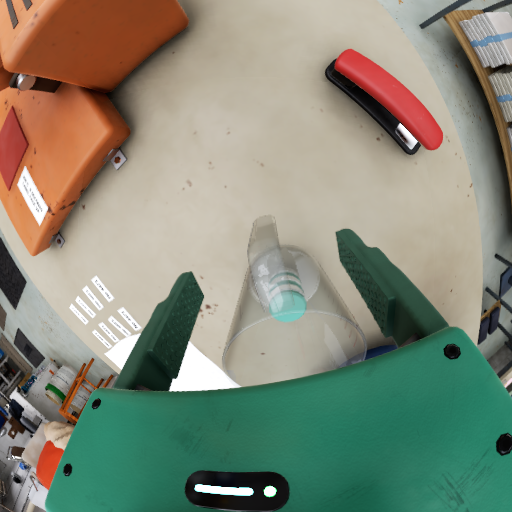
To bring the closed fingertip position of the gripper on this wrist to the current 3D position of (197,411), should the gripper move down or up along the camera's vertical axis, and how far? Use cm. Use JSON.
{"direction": "down", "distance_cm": 2.9}

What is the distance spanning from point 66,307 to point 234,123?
1.517 feet

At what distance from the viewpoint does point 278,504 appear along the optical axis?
0.79 inches

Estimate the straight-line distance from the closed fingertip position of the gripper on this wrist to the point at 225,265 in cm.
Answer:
15.5

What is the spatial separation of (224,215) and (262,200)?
1.91 inches

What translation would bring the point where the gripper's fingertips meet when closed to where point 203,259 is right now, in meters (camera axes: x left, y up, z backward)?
(0.074, 0.001, -0.145)

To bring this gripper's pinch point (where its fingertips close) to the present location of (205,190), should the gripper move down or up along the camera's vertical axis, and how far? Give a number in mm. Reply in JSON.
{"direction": "up", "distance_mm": 83}

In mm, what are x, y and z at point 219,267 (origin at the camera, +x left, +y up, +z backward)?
(48, -15, -295)

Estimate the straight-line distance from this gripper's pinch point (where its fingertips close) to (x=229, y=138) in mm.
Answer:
165

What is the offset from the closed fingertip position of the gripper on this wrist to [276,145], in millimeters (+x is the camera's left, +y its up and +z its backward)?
(-17, 129, -86)

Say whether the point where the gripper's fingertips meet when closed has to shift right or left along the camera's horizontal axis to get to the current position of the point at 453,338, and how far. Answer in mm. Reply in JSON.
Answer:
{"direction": "right", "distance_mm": 38}

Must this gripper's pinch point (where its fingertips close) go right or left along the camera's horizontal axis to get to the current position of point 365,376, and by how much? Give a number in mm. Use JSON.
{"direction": "right", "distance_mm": 16}

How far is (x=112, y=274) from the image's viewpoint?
30.7 cm

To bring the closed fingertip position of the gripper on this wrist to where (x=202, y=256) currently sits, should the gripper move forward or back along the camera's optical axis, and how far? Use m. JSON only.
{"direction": "forward", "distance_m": 0.144}

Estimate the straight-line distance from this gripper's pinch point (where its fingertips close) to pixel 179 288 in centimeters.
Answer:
5.6

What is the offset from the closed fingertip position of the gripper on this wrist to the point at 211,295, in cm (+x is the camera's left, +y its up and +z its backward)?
(6.9, -5.0, -16.8)

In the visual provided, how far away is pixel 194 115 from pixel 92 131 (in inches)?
4.67

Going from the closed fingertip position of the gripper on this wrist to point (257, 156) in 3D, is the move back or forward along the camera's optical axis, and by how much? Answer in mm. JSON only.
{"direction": "forward", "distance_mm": 92}

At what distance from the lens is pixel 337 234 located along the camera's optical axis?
0.423 ft

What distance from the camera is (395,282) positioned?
75mm
